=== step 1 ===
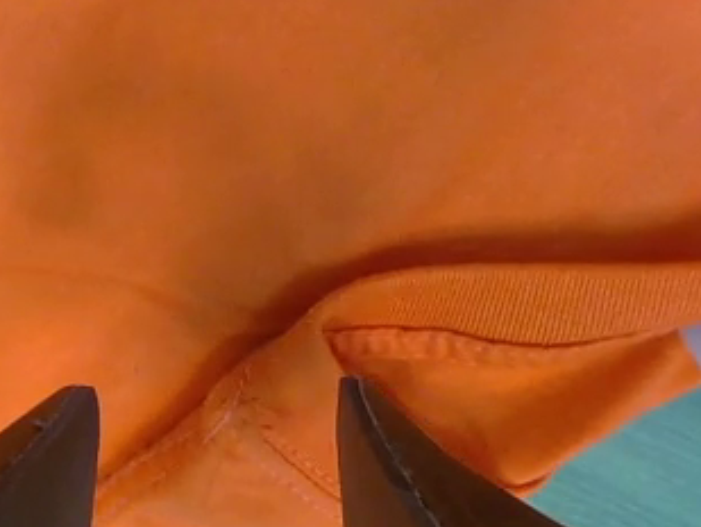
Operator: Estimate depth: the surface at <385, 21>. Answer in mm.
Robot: Roughly 146 mm.
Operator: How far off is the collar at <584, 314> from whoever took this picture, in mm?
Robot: Roughly 174 mm.
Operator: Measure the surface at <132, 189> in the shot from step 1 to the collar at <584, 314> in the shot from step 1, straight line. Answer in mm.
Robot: Roughly 87 mm.
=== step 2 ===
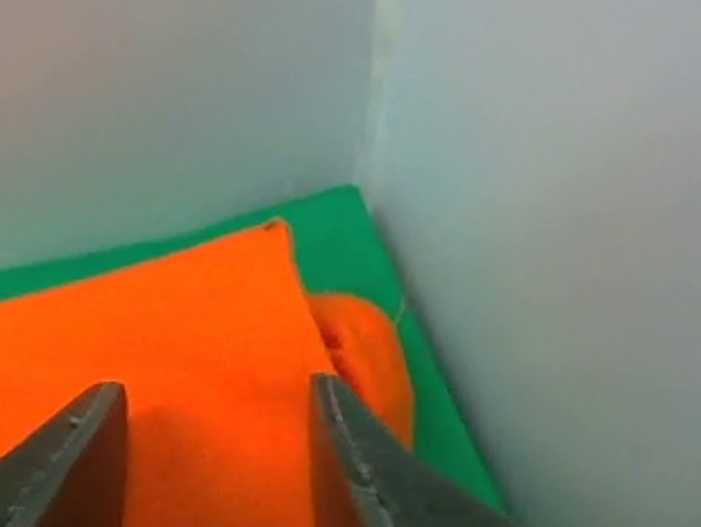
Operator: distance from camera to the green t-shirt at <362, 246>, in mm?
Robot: Roughly 227 mm.
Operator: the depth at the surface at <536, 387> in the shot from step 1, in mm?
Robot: Roughly 189 mm.
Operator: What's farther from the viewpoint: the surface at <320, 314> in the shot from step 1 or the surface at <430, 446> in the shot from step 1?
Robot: The surface at <320, 314> in the shot from step 1.
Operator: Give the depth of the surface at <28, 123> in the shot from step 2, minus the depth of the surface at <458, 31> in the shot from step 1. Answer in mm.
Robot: 41 mm.
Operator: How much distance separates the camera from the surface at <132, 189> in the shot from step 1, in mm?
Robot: Roughly 160 mm.
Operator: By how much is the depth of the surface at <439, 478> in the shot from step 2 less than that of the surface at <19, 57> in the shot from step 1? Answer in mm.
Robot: 41 mm.
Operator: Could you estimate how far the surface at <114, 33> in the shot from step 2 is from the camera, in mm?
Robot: Roughly 183 mm.
